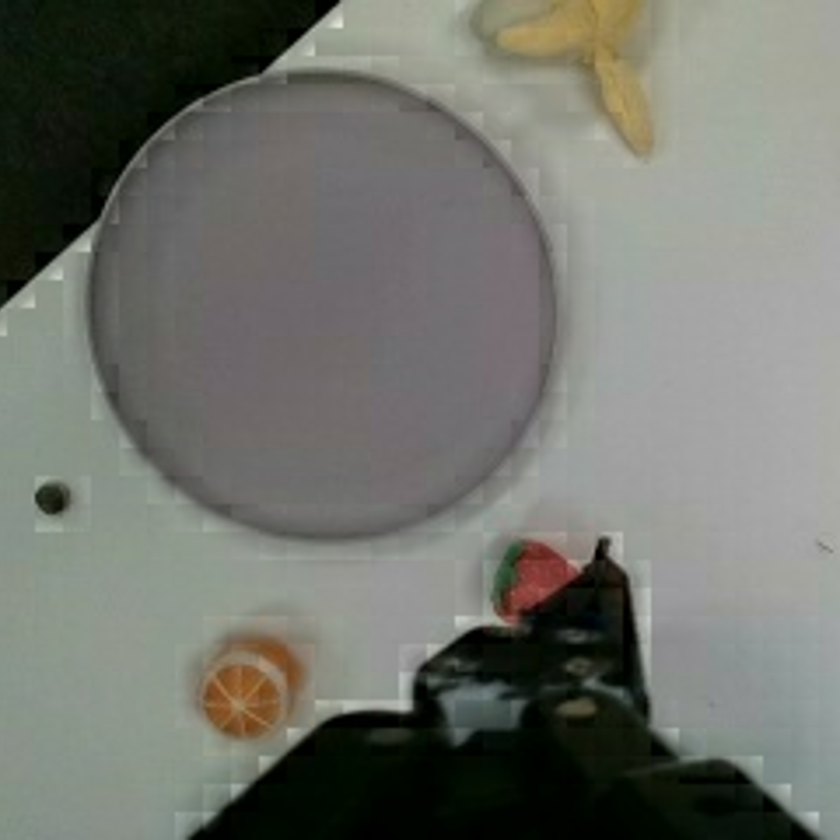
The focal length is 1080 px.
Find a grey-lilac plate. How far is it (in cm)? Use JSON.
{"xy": [323, 302], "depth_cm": 56.4}
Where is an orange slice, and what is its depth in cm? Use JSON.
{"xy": [246, 687], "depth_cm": 56.5}
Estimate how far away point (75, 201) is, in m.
1.325
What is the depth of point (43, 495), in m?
0.572
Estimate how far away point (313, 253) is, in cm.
56.1
